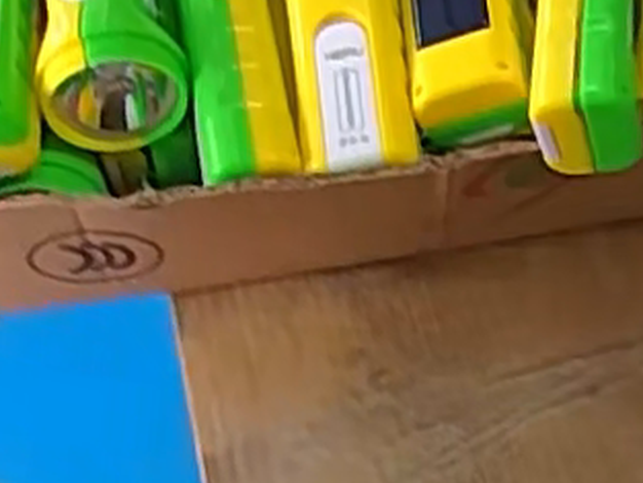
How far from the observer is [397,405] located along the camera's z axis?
0.439 meters

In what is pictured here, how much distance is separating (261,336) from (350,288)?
38 millimetres

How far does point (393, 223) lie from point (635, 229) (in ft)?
0.341

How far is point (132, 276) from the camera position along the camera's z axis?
455 millimetres

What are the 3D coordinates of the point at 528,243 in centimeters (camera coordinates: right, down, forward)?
(8.3, 0.1, 47.3)

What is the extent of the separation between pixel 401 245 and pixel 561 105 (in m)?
0.110

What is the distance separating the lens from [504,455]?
0.424 metres

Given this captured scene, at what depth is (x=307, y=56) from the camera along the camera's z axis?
0.440m

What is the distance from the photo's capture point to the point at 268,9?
44.4cm

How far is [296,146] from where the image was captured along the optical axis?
0.419 m

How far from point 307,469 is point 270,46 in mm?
151

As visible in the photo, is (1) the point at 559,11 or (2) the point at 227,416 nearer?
(1) the point at 559,11

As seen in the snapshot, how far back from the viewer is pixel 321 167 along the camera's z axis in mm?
418

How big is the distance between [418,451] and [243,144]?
125mm

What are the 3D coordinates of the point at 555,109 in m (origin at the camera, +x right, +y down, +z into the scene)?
(0.075, -0.042, 0.374)

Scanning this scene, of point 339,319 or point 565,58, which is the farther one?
point 339,319

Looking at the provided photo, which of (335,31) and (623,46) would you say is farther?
(335,31)

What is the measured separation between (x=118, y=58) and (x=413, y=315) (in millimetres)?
145

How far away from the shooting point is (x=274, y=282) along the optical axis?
0.476 m

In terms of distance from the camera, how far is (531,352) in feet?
1.461

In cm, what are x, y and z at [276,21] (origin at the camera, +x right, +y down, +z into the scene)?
(-1.7, -8.1, 44.1)
